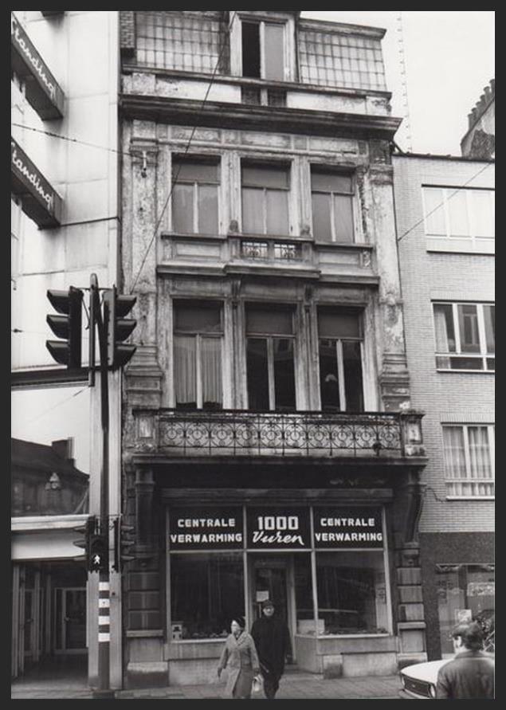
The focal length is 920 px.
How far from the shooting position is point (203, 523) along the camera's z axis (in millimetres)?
18984

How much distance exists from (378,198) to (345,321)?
311 cm

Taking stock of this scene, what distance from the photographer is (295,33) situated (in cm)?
2264

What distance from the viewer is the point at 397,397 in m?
20.6

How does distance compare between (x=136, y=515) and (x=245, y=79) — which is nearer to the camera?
(x=136, y=515)

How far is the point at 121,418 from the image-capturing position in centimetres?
1912

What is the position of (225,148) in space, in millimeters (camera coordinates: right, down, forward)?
(-647, -4785, 21375)

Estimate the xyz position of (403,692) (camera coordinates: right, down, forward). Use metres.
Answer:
(2.21, 4.94, 13.52)

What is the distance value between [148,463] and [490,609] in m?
8.14

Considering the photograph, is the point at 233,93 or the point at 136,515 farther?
the point at 233,93

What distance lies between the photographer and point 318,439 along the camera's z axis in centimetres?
1945

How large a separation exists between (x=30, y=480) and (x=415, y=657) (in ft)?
28.7

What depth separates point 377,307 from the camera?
69.3 feet

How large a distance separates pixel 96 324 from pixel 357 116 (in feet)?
32.2

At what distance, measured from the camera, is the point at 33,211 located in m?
19.8

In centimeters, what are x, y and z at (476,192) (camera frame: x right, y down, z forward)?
(553, -403, 2284)

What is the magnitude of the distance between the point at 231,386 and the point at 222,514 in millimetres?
2747

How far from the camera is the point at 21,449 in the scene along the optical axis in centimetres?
1920

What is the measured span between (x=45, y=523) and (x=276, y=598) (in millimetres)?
5031

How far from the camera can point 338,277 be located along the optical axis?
20.9 metres
